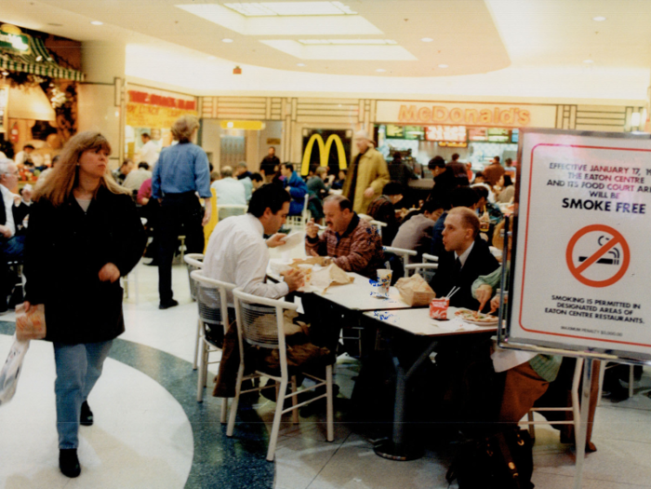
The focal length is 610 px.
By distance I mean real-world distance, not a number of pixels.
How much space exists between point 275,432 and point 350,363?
1546mm

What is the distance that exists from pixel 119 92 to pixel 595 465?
8363 millimetres

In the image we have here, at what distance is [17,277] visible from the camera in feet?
17.4

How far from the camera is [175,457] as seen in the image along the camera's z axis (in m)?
2.92

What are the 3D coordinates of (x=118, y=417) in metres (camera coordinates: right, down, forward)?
(-1.13, 0.94, 3.32)

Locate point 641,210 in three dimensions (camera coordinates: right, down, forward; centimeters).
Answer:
(92, -10, 178)

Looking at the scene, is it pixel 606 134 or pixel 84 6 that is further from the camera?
pixel 84 6

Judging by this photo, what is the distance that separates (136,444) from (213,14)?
230 inches

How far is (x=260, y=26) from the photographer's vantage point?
27.3ft

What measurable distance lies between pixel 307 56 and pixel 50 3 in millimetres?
5137

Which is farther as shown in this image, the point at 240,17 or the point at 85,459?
the point at 240,17

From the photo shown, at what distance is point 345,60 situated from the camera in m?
10.6

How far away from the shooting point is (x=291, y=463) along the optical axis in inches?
114

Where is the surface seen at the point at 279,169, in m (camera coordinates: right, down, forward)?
(-0.87, -1.42, 11.50)

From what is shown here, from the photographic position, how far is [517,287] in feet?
6.20

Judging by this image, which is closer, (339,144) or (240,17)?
(240,17)

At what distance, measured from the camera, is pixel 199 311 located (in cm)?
350

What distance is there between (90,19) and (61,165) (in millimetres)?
4725

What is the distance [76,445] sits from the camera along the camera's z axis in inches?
106

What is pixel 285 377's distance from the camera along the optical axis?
9.64ft

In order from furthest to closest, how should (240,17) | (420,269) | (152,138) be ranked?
1. (152,138)
2. (240,17)
3. (420,269)

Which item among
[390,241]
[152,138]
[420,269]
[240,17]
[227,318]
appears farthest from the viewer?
[152,138]

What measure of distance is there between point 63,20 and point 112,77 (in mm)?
2820
